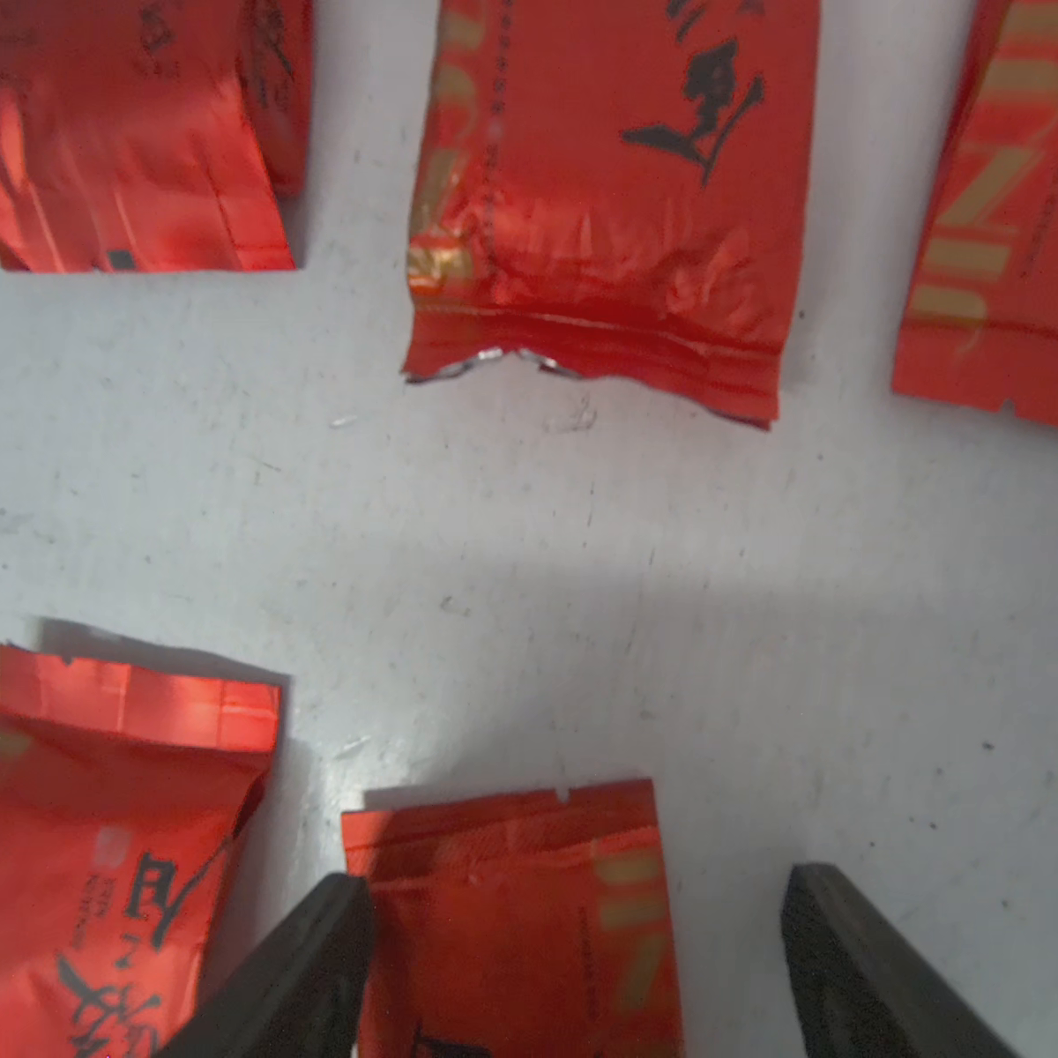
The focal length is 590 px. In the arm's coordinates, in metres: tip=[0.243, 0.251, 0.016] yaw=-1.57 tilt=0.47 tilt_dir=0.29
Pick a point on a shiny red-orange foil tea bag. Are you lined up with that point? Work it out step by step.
Shiny red-orange foil tea bag: at (510, 935)
Going straight down, the gripper lands at: (525, 883)
Error right in the picture ≈ -0.001 m
Error up in the picture ≈ -0.003 m
Picture right, in the arm's axes = (cos(yaw), sin(yaw)) = (cos(-1.57), sin(-1.57)) = (0.001, -1.000)
Picture up, in the arm's axes = (-sin(yaw), cos(yaw)) = (1.000, 0.001)
Move = error right * picture right + error up * picture up = -0.001 * (0.001, -1.000) + (-0.003) * (1.000, 0.001) = (-0.003, 0.001) m
Goal = tip + move = (0.243, 0.251) + (-0.003, 0.001) = (0.240, 0.252) m
Distance to move = sqrt((-0.003)^2 + 0.001^2) = 0.003 m
Lined up (within 0.02 m)? 0.003 < 0.02, so yes
